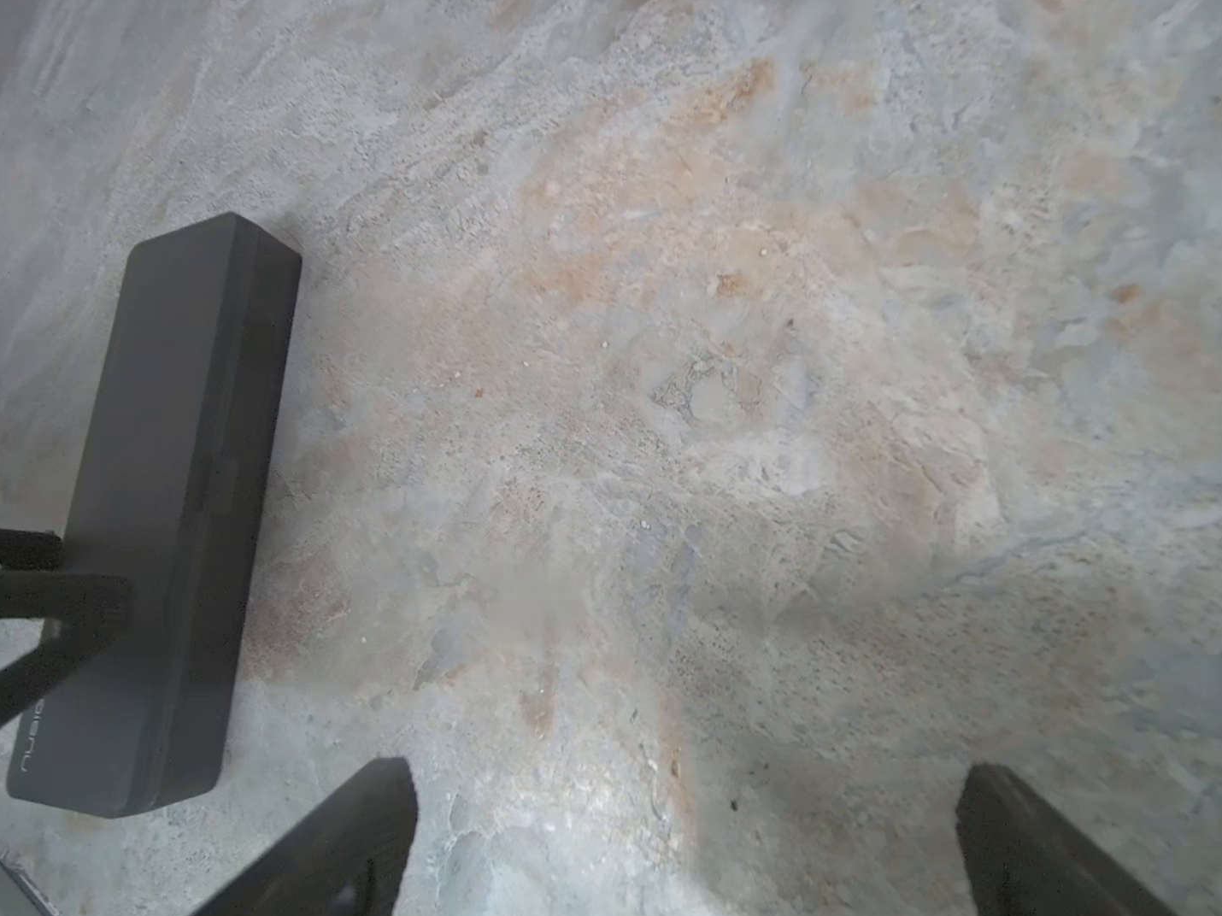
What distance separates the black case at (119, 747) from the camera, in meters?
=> Somewhere near 0.183 m.
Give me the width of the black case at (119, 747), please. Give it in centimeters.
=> About 7.2 cm.
